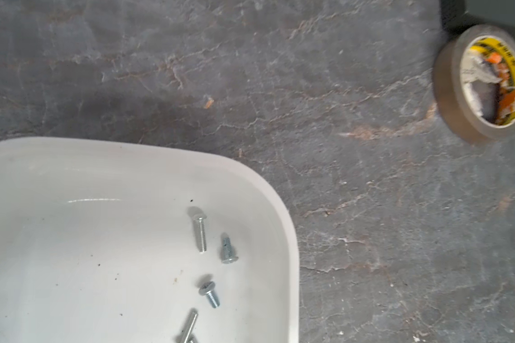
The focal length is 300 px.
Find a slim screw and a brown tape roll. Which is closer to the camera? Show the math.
Slim screw: at (199, 217), depth ≈ 20.2 cm
Brown tape roll: at (483, 50), depth ≈ 28.0 cm
Comparison: 20.2 < 28.0
Closer: slim screw
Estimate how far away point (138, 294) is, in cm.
18.9
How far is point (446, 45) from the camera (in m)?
0.28
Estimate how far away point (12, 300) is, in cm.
16.8
